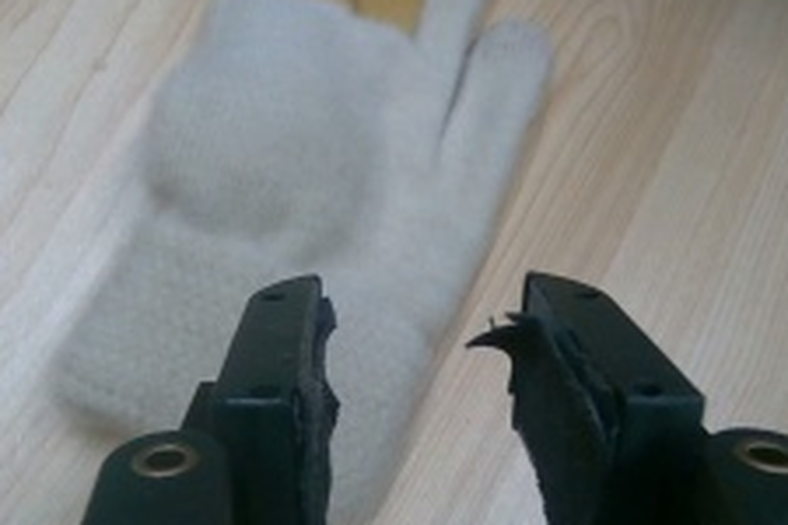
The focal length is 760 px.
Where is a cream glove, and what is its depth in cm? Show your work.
Location: (330, 138)
Opposite edges: (147, 123), (481, 259)
Size in the image = √((481 - 147)² + (259 - 123)²) = 361 px
Physical size ≈ 9.1 cm
Distance = focal length · physical size / size in the image = 760 · 9.1 / 361 = 19.2 cm
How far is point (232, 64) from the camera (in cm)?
19.8
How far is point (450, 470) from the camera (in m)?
0.184
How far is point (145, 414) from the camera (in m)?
0.172
